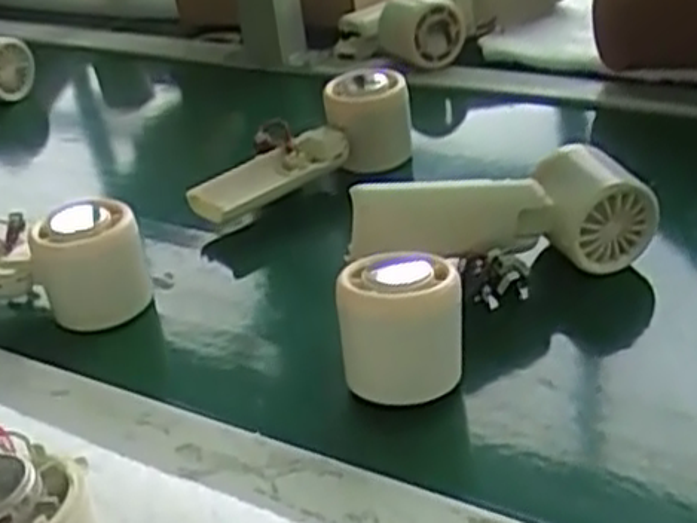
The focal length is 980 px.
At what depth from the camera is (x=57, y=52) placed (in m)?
1.036

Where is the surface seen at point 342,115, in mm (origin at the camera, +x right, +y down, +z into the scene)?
(-4, -96, 646)

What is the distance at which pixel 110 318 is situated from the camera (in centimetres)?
56.2

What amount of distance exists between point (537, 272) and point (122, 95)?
2.442 ft

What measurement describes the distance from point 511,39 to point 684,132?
20.8cm

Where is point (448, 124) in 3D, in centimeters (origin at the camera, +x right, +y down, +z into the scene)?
(8.7, -12.0, 85.3)

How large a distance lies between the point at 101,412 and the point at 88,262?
0.332ft

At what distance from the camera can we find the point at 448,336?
0.433m

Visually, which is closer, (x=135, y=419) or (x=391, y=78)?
(x=135, y=419)

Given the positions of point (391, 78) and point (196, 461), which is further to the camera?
point (391, 78)

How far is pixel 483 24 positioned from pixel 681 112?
20.8 cm

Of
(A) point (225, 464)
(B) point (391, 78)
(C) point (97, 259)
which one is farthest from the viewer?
(B) point (391, 78)

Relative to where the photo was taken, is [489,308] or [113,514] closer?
[113,514]

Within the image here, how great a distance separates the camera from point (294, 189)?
0.625 metres

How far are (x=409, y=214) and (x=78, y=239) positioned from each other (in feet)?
0.590

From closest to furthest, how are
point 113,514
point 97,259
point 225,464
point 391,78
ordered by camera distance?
point 113,514 < point 225,464 < point 97,259 < point 391,78

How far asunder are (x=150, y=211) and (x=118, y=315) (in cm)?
78.8

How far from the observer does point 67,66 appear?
1.074 metres

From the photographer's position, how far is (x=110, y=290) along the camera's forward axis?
54.8cm

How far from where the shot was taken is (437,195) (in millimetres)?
487

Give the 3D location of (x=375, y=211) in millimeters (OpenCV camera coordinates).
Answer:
(13, -24, 480)

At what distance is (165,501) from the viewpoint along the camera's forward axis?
362 mm

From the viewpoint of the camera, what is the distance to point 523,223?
505 mm
